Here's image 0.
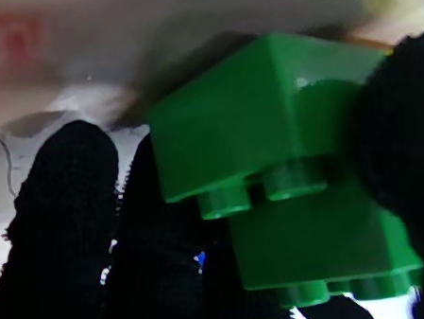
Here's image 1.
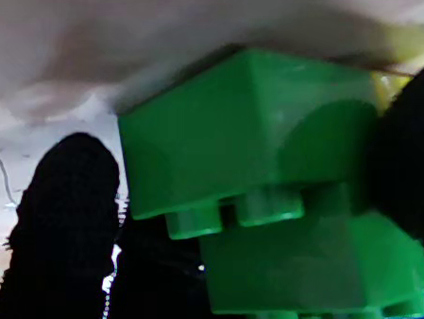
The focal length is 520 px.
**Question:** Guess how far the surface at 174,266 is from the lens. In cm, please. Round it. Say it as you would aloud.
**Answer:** Ten centimetres.

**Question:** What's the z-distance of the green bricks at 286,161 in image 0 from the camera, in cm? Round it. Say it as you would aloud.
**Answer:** Eight centimetres.

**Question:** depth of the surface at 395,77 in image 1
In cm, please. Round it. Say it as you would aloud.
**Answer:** Ten centimetres.

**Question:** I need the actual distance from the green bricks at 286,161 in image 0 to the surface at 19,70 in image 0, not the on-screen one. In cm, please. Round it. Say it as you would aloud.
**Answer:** Four centimetres.

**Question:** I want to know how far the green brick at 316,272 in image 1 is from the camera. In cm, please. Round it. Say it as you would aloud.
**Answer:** Eight centimetres.

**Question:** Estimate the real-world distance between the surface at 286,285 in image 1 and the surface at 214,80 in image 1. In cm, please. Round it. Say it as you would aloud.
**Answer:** Three centimetres.

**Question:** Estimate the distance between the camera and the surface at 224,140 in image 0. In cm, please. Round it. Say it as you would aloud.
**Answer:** Nine centimetres.

